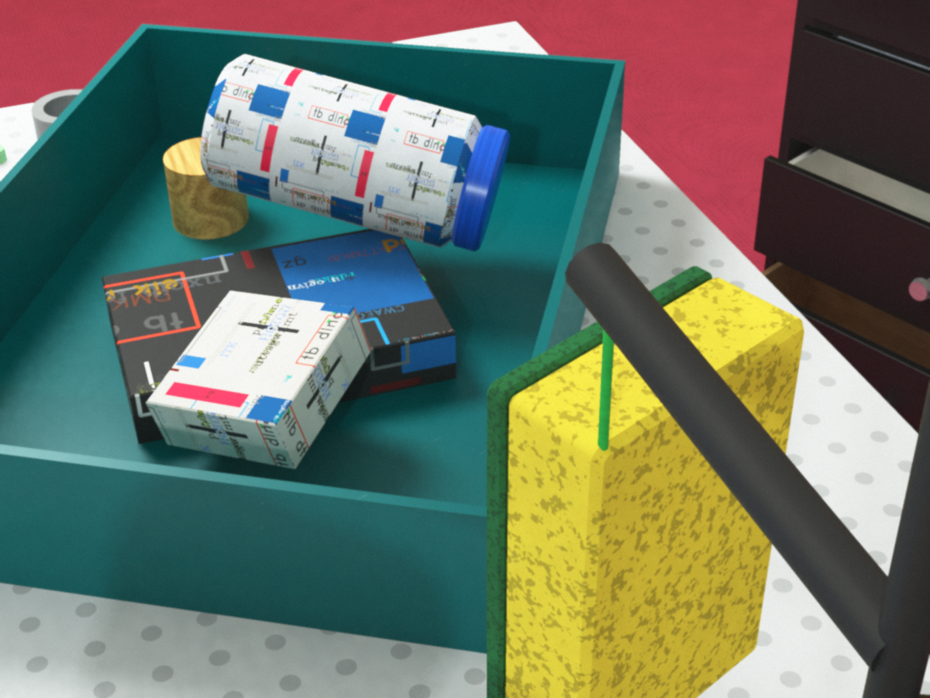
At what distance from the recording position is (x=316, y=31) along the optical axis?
2.939 metres

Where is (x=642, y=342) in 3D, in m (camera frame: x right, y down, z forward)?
(0.032, -0.001, 0.275)

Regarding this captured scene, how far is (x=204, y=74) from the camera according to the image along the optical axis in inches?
36.86

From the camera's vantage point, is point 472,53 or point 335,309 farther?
point 472,53

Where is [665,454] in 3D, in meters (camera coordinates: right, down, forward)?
(0.044, 0.023, 0.329)

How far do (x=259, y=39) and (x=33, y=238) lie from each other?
199mm

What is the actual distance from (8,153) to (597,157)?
39.7cm

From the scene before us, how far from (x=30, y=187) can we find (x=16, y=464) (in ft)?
0.795

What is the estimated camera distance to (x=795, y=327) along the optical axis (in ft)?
1.141

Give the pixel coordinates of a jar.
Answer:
[353, 153]

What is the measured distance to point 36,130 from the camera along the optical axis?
3.147ft

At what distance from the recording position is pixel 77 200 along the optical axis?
85.4 cm

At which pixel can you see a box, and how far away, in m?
[260,378], 0.664 m

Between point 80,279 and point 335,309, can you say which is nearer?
point 335,309

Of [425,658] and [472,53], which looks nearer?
[425,658]

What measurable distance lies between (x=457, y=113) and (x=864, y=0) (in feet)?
3.613

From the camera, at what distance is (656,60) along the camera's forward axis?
2.812 meters

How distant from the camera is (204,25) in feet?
9.743

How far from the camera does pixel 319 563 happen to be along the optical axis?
1.961ft
